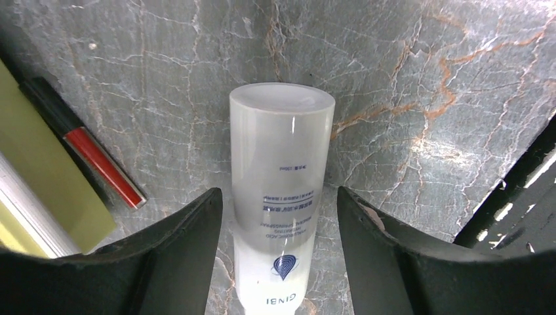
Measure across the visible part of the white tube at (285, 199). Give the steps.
True span ≈ 4.0 cm
Endpoints: (233, 199), (319, 199)
Span in the image = 319 − 233 = 86 px
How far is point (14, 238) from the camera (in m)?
0.15
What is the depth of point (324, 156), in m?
0.12
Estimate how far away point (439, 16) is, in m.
0.11
